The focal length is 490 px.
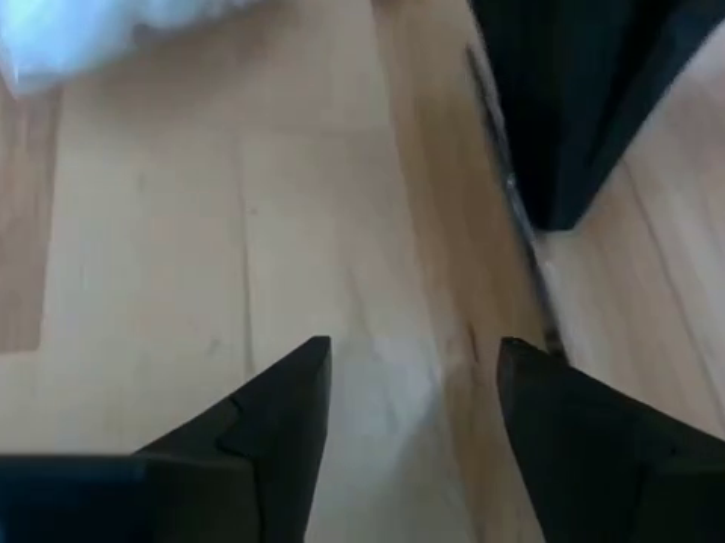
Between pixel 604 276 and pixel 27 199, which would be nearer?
pixel 27 199

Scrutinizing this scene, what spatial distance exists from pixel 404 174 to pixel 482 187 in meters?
0.023

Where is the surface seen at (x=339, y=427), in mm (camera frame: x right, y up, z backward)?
(-5, -35, -109)

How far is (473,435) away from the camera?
0.114m

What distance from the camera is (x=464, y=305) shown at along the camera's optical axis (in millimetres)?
126

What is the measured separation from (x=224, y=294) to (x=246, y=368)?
1.8 centimetres

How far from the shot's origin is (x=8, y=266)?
0.108 m

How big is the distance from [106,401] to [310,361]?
0.152 feet

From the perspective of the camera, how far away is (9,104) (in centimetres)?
12.2

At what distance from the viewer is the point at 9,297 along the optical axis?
0.106 metres

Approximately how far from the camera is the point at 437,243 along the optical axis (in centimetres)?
13.1

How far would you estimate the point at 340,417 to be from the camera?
110 mm

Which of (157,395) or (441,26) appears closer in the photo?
(157,395)

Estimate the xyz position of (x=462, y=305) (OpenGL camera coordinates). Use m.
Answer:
(0.026, -0.009, -0.126)

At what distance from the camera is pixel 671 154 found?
6.37 inches

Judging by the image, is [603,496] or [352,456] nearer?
[603,496]

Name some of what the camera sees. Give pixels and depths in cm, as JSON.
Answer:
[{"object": "white packet", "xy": [112, 35], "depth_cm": 11.5}]

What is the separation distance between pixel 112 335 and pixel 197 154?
0.164ft
